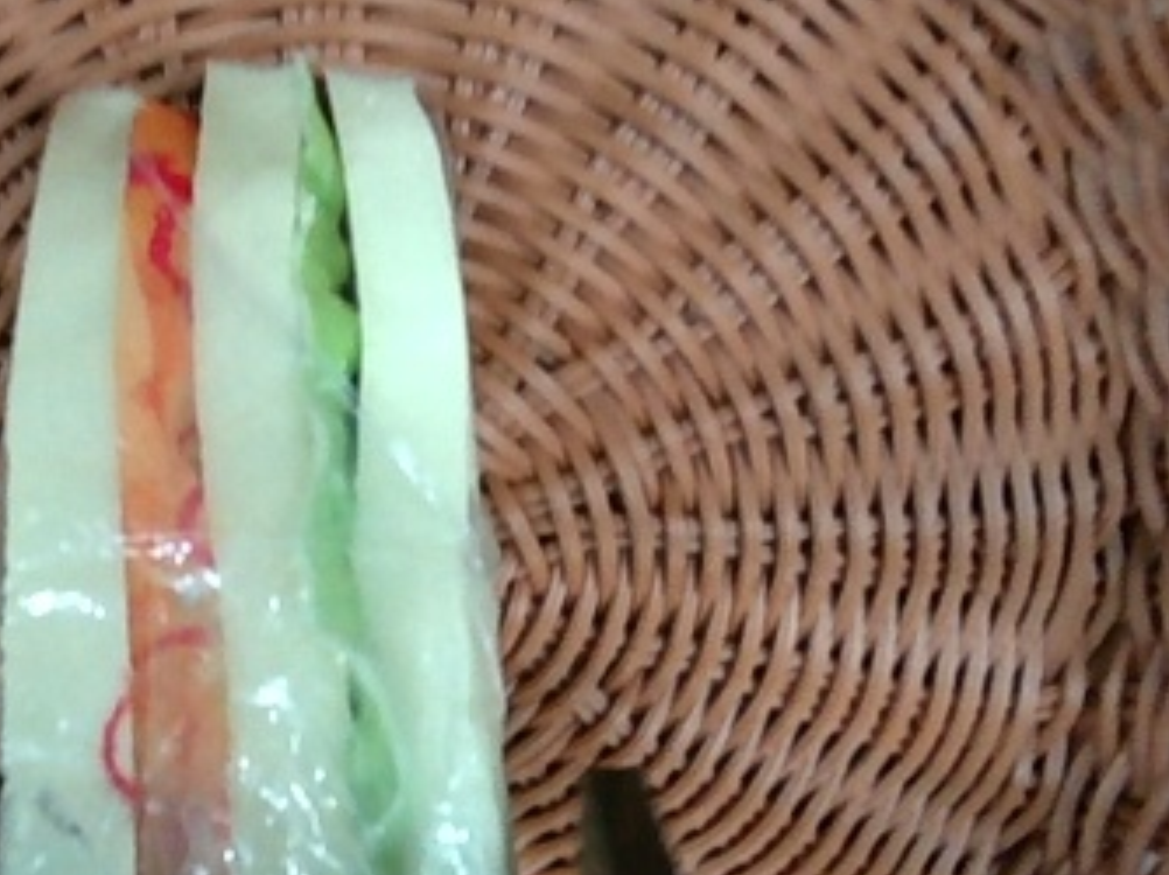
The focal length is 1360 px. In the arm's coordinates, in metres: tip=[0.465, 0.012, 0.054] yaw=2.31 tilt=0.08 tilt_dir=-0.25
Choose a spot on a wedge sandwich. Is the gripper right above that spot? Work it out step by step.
Wedge sandwich: at (243, 684)
Going straight down, the gripper lands at: (321, 823)
Error right in the image ≈ -0.004 m
Error up in the image ≈ 0.030 m
Image right, in the arm's axes = (cos(yaw), sin(yaw)) = (cos(2.31), sin(2.31)) = (-0.674, 0.739)
Image up, in the arm's axes = (-sin(yaw), cos(yaw)) = (-0.739, -0.674)
Move = error right * image right + error up * image up = -0.004 * (-0.674, 0.739) + 0.030 * (-0.739, -0.674) = (-0.019, -0.023) m
Target = tip + move = (0.465, 0.012) + (-0.019, -0.023) = (0.446, -0.011) m
Distance to move = sqrt((-0.019)^2 + (-0.023)^2) = 0.030 m
Lined up (within 0.02 m)? 0.030 >= 0.02, so no
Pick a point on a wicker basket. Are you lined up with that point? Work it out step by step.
Wicker basket: at (974, 236)
Going straight down, the gripper lands at: (321, 823)
Error right in the image ≈ 0.085 m
Error up in the image ≈ 0.067 m
Image right, in the arm's axes = (cos(yaw), sin(yaw)) = (cos(2.31), sin(2.31)) = (-0.674, 0.739)
Image up, in the arm's axes = (-sin(yaw), cos(yaw)) = (-0.739, -0.674)
Move = error right * image right + error up * image up = 0.085 * (-0.674, 0.739) + 0.067 * (-0.739, -0.674) = (-0.107, 0.018) m
Target = tip + move = (0.465, 0.012) + (-0.107, 0.018) = (0.358, 0.030) m
Distance to move = sqrt((-0.107)^2 + 0.018^2) = 0.109 m
Lined up (within 0.02 m)? 0.109 >= 0.02, so no
